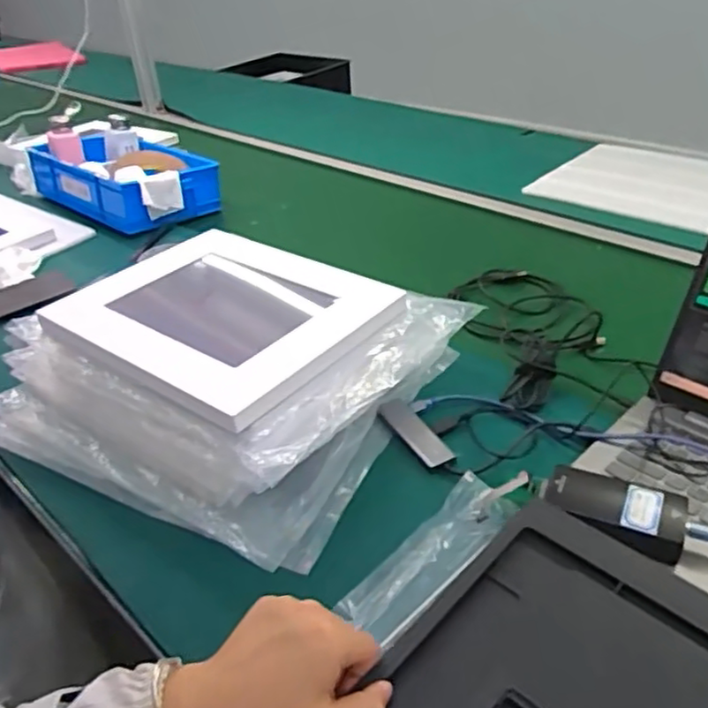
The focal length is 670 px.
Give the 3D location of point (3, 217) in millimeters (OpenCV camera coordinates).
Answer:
(-654, -254, 1241)

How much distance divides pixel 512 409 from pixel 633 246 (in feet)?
1.505

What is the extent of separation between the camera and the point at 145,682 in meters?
0.389

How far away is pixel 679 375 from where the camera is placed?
0.648 m

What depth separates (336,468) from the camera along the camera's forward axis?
0.617m

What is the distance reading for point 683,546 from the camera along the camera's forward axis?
1.647ft

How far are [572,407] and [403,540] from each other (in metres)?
0.227

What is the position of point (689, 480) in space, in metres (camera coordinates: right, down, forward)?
(0.286, 0.108, 0.569)

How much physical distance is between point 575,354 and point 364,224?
1.804ft

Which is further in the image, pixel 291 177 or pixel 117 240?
pixel 291 177

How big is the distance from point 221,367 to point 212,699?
11.58 inches

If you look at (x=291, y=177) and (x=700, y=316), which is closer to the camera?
(x=700, y=316)

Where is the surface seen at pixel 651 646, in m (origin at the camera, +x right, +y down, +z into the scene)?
(0.183, 0.180, 0.409)

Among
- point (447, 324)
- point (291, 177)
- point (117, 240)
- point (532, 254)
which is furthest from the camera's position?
point (291, 177)

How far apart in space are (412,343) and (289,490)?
0.192 metres

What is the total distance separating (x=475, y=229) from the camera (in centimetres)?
111.8

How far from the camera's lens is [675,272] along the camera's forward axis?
36.70 inches

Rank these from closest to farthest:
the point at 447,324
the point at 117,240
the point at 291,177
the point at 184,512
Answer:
1. the point at 184,512
2. the point at 447,324
3. the point at 117,240
4. the point at 291,177

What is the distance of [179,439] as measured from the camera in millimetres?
599

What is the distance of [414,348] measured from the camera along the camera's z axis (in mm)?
667

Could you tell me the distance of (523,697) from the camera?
15.56 inches

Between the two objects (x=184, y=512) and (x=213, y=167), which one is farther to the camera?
(x=213, y=167)

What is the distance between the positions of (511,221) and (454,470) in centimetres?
61.9
